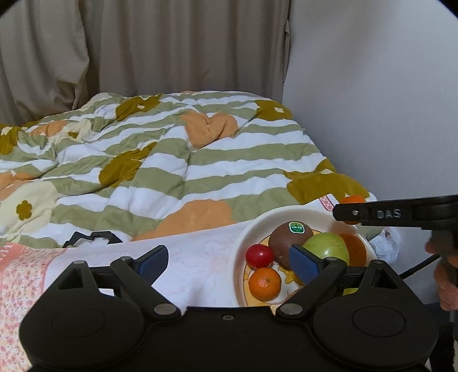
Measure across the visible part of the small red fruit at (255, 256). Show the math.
Real span ≈ 3.2 cm
Opposite edges: (245, 258), (273, 253)
Span in the image = sqrt((273 - 245)^2 + (258 - 253)^2) = 28 px
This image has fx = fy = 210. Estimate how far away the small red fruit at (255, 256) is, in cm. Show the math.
Depth = focal length * real span / span in the image = 210 * 3.2 / 28 = 24.0 cm
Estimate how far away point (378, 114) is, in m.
0.58
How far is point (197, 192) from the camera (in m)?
0.58
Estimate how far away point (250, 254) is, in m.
0.23
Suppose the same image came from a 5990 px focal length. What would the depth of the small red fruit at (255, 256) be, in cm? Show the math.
Depth = focal length * real span / span in the image = 5990 * 3.2 / 28 = 684.6 cm
